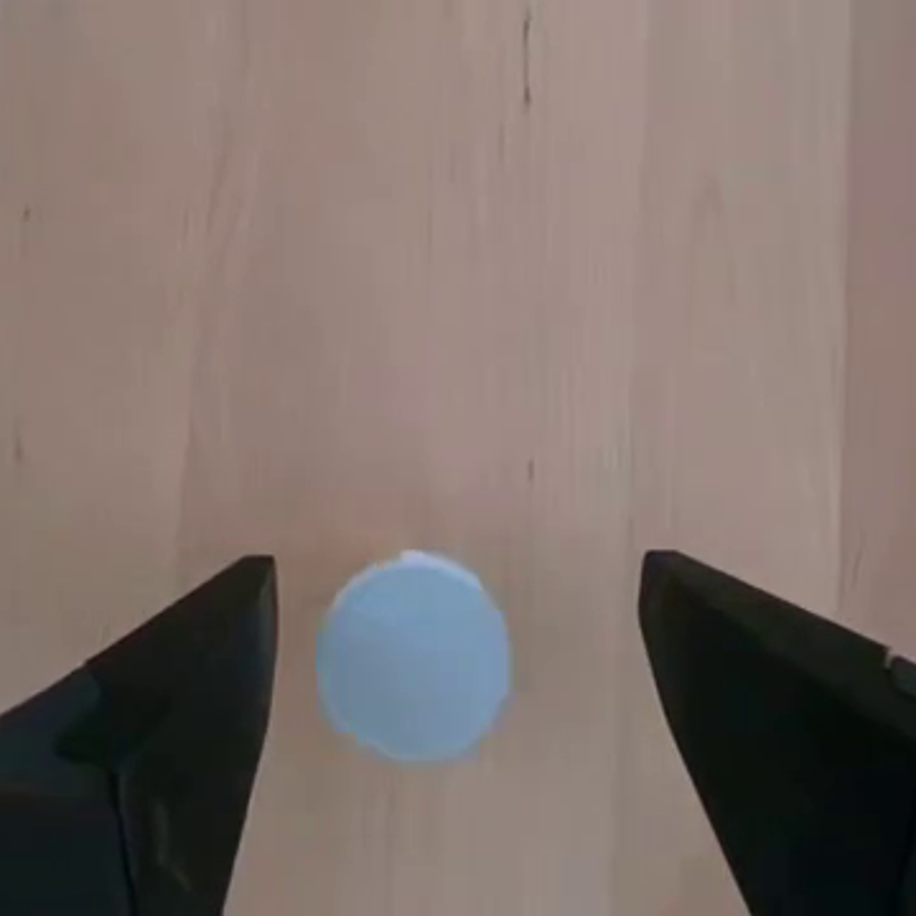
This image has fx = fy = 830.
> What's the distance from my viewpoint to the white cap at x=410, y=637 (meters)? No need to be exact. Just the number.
0.11
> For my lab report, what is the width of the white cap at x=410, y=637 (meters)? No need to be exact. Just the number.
0.03
